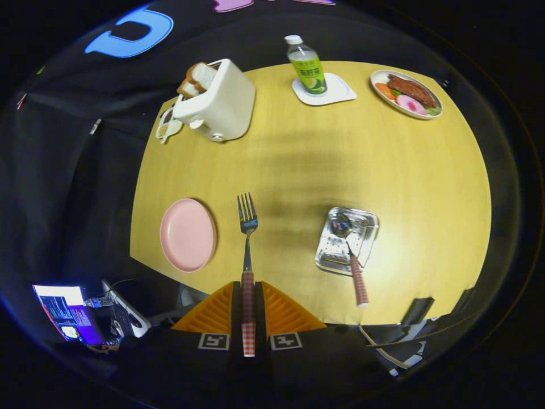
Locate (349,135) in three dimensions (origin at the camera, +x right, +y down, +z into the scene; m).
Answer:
(0.163, -0.162, 0.337)

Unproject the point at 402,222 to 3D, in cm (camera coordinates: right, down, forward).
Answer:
(23.7, 3.3, 27.4)

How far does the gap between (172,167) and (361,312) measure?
68.1 centimetres

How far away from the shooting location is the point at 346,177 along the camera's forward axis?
32.9 centimetres

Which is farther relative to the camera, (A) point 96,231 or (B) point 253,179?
(A) point 96,231

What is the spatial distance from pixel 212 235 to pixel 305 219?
0.673 ft

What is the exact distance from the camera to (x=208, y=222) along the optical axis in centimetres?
42.7

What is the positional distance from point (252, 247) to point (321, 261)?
15.0 centimetres

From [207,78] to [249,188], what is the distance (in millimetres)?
317

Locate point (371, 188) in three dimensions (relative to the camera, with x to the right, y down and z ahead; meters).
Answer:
(0.182, -0.035, 0.307)

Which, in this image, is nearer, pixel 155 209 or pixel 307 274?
pixel 307 274

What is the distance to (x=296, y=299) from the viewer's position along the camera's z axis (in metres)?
0.328

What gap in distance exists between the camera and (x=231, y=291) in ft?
0.379

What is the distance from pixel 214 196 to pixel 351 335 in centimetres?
43.8

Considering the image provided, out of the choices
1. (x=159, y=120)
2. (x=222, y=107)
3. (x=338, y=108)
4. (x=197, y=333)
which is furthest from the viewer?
(x=159, y=120)

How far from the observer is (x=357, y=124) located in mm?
332

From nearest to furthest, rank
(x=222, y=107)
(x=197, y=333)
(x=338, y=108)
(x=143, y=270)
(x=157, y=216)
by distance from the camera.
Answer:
1. (x=197, y=333)
2. (x=222, y=107)
3. (x=338, y=108)
4. (x=157, y=216)
5. (x=143, y=270)

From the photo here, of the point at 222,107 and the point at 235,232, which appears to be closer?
the point at 222,107

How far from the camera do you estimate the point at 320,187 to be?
0.347 metres

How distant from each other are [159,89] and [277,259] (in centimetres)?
99.6

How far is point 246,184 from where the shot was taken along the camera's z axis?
0.415 meters

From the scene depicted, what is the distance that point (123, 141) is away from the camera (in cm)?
79.5

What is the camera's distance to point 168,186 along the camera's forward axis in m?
0.524
